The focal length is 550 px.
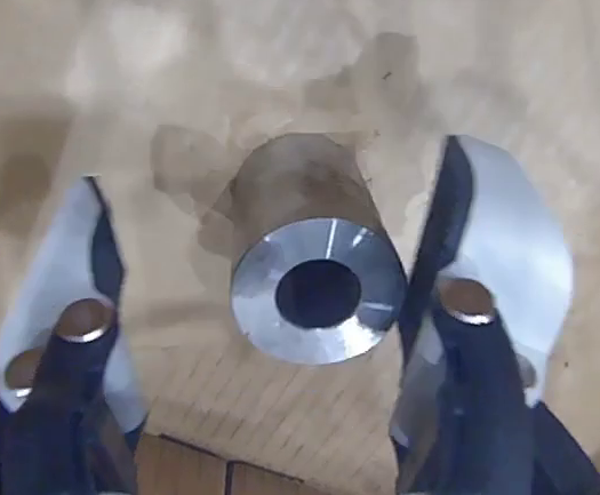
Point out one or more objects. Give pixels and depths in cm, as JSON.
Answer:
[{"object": "short metal cylinder", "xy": [317, 294], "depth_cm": 11.9}]

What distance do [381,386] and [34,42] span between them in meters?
0.164

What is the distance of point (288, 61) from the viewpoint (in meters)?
0.147

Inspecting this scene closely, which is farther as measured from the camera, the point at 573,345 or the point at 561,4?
the point at 573,345

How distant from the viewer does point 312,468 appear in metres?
0.237

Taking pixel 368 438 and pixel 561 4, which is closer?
pixel 561 4

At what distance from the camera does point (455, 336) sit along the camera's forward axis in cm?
8.0

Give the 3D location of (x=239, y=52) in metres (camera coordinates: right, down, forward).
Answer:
(-0.017, -0.051, 0.145)

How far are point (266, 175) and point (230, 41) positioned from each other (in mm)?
38

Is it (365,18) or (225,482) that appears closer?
(365,18)

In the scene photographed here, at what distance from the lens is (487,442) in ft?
0.238

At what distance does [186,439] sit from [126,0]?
16.3 cm

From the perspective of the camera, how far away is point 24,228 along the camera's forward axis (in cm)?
17.1

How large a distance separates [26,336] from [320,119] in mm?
96

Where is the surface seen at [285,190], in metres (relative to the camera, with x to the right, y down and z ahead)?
(-0.004, -0.011, 0.124)

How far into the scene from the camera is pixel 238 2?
0.137 metres

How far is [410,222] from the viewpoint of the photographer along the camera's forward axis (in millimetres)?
176

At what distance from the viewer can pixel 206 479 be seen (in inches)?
8.73
